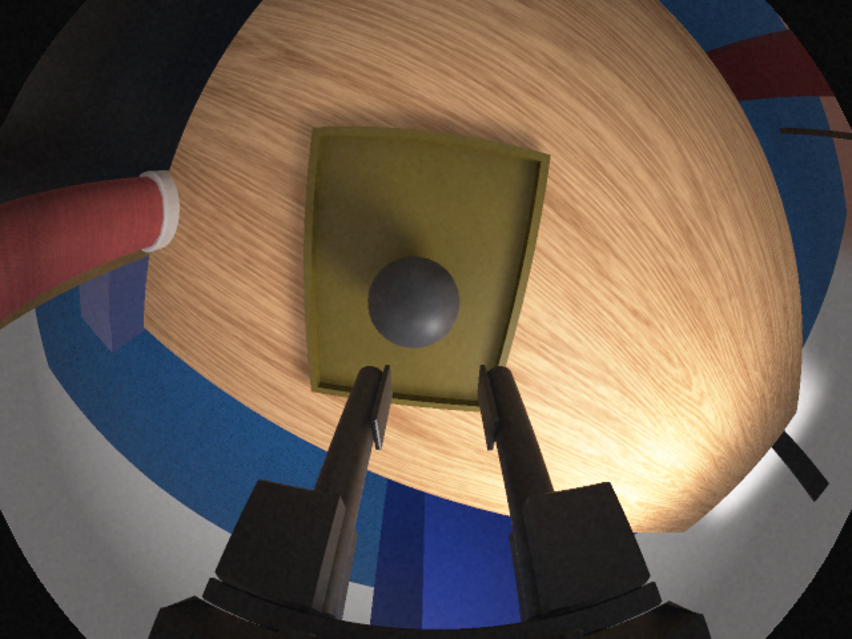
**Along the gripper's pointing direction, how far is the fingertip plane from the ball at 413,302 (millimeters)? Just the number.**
73

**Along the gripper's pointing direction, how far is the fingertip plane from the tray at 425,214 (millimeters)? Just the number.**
138

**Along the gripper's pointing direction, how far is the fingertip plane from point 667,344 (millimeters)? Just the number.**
145

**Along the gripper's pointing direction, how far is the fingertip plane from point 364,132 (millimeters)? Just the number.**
128

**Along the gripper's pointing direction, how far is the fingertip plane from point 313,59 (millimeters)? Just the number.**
139

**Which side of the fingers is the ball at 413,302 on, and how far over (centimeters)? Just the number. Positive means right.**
-1.3

